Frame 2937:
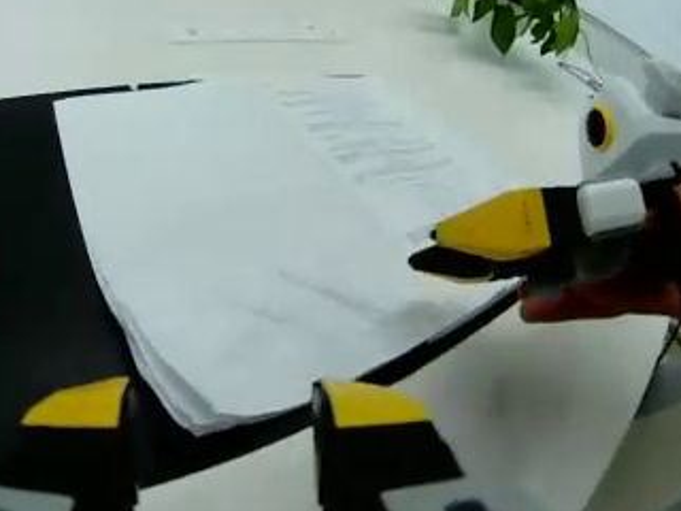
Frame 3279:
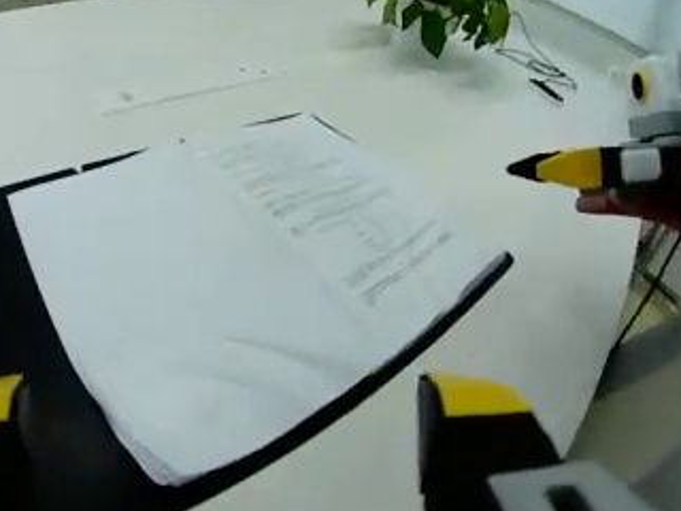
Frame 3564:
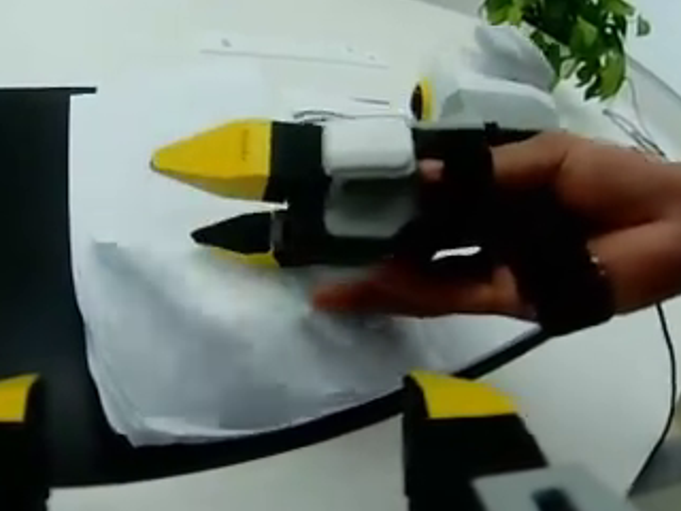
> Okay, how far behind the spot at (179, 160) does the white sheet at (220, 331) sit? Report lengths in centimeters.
Around 5 centimetres deeper.
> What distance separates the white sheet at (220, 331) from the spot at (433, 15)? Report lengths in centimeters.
approx 121 centimetres
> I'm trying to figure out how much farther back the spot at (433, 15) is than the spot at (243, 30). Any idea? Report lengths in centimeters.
The spot at (433, 15) is 60 centimetres farther back.
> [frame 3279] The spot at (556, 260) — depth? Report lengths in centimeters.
Estimated at 46 centimetres.
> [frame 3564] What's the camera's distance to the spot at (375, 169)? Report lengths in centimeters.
16 centimetres from the camera.
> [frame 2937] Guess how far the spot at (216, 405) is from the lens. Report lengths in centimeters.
19 centimetres from the camera.
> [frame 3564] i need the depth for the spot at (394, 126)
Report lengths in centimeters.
I'd say 16 centimetres.
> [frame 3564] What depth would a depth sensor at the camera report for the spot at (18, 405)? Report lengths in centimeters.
Its depth is about 8 centimetres.
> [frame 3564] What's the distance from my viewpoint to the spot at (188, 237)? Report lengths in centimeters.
Looks like 25 centimetres.
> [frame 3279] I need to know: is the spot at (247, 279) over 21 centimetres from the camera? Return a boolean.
true
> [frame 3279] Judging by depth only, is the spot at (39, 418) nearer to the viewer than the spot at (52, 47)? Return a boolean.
true
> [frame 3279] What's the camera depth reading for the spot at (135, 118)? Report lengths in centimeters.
It's roughly 46 centimetres from the lens.
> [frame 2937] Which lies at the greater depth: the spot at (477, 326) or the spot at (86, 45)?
The spot at (86, 45) is farther.
